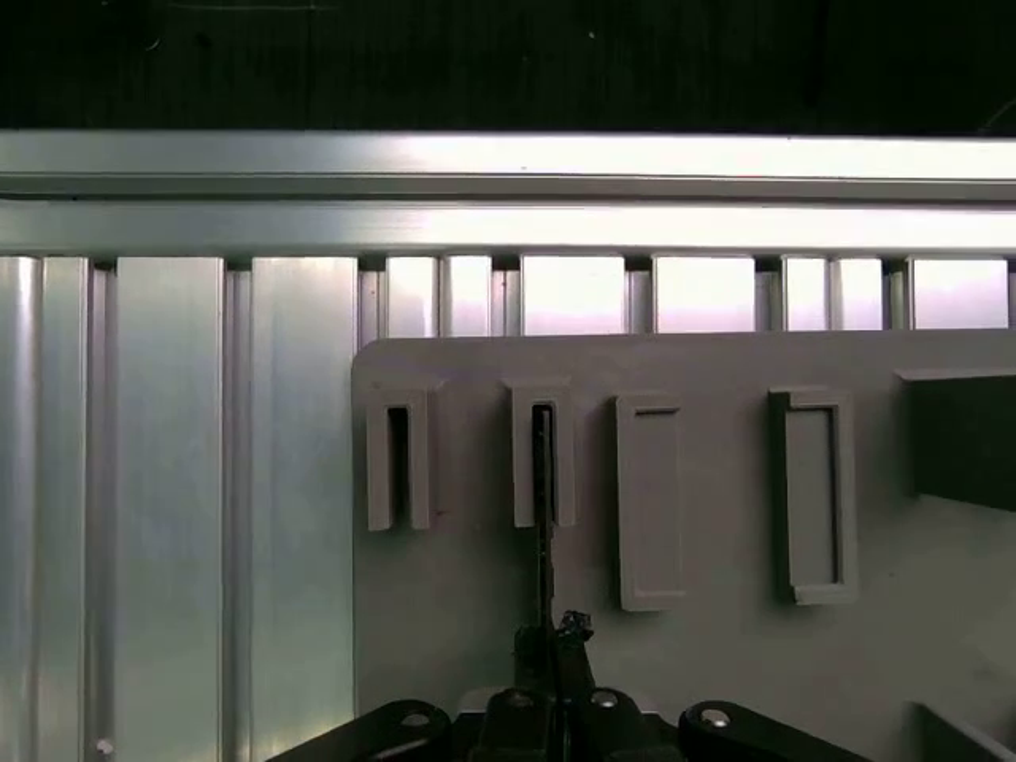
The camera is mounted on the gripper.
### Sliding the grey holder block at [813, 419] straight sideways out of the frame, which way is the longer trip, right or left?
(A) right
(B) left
B

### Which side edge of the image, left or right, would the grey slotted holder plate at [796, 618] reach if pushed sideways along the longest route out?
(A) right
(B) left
B

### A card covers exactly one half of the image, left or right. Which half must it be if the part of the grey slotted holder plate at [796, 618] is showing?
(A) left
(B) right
A

